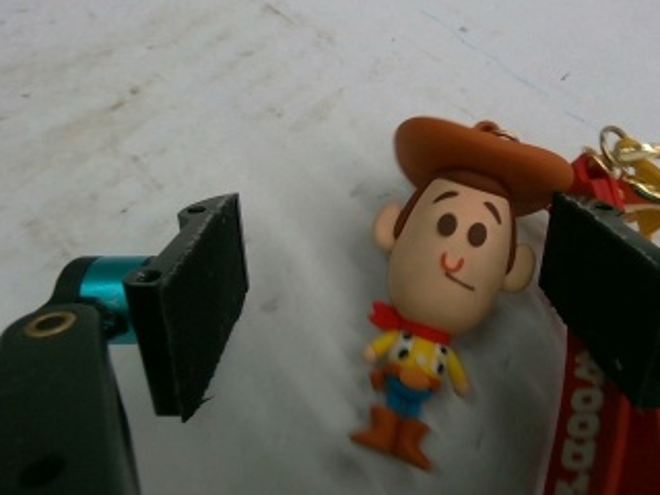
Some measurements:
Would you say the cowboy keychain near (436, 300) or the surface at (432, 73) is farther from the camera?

The surface at (432, 73) lies farther out.

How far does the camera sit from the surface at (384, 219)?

About 9.8 centimetres.

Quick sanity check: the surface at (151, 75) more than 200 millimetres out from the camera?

No

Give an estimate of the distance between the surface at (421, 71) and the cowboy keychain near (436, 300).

I'd say 8.7 centimetres.

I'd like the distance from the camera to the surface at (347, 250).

Depth: 11.1 centimetres.

